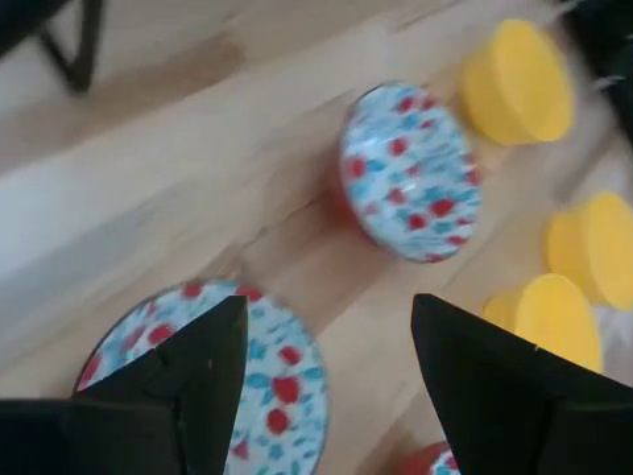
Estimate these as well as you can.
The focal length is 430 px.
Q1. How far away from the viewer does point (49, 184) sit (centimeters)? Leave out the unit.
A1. 21.5

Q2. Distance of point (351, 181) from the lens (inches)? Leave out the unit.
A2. 10.0

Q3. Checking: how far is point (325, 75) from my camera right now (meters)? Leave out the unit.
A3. 0.330

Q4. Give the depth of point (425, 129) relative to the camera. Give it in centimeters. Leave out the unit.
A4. 31.8

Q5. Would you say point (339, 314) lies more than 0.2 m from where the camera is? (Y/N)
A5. Y

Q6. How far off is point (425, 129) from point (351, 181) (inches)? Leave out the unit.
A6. 3.9

